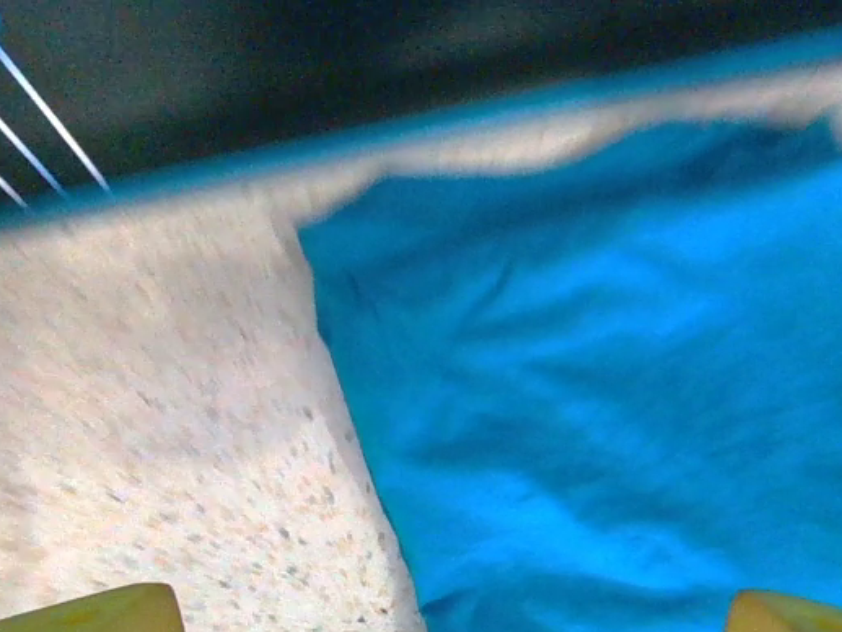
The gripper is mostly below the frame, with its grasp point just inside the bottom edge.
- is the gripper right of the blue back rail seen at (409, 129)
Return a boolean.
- true
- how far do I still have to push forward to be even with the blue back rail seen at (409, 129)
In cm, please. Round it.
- Roughly 25 cm ahead of the tips.
